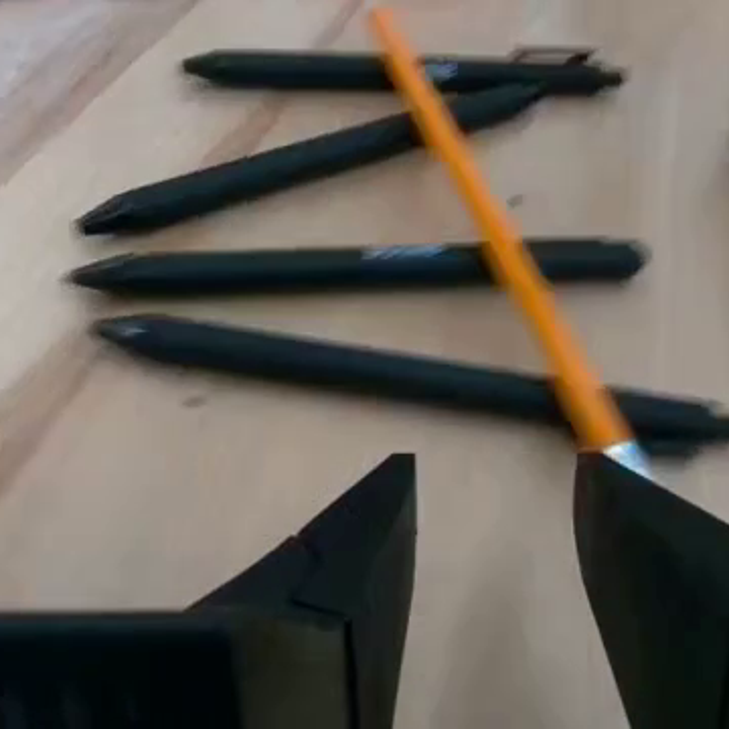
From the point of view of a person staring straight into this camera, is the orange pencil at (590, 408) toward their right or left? Left.
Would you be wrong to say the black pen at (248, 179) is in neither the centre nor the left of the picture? Yes.
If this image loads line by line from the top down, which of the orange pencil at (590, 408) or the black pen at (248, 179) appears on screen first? The black pen.
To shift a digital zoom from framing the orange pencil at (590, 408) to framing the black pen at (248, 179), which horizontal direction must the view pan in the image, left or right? Left.
